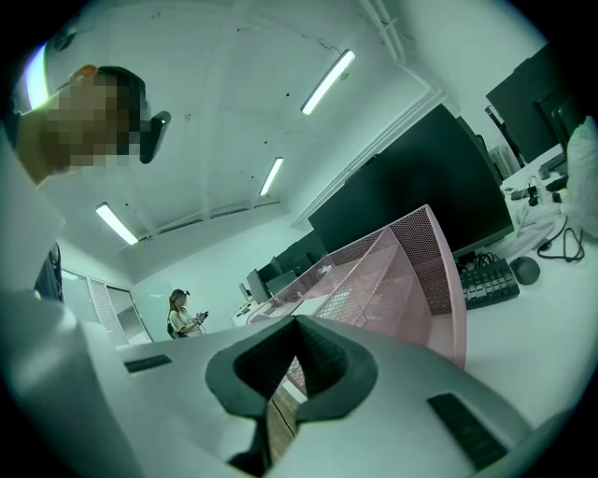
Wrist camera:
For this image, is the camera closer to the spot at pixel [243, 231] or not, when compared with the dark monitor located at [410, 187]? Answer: no
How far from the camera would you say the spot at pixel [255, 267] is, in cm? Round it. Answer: About 339 cm from the camera.
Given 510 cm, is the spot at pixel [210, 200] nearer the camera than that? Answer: yes
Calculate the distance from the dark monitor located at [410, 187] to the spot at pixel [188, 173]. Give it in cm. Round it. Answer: It's about 310 cm.
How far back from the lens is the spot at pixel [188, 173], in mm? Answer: Around 2035 mm.
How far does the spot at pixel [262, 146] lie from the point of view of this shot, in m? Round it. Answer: That's 2.54 m.
